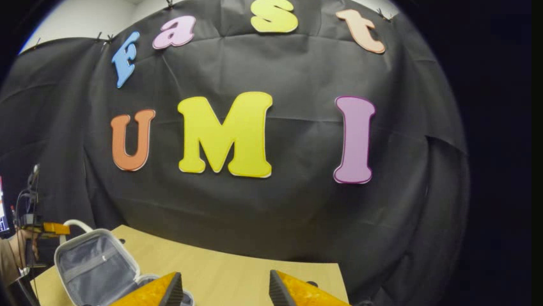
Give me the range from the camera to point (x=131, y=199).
31.6 in
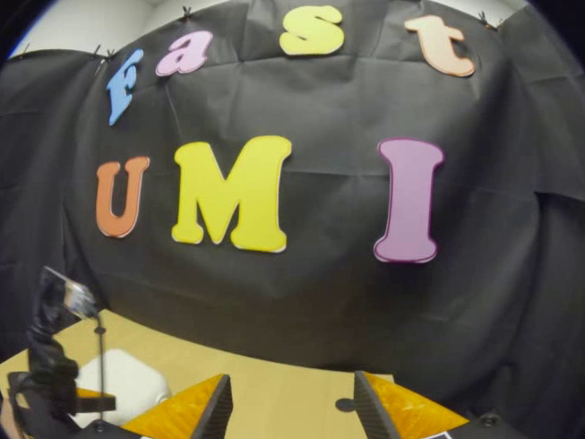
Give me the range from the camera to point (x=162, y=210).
31.5 in
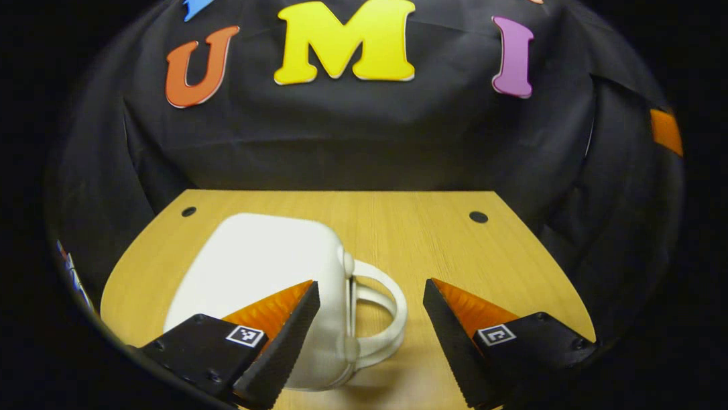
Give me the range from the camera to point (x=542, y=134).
17.2 in
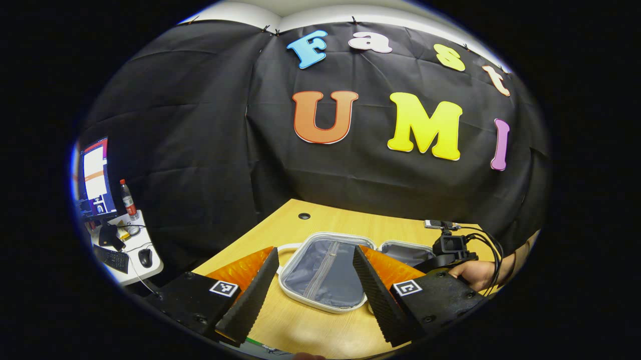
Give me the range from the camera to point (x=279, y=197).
33.2 in
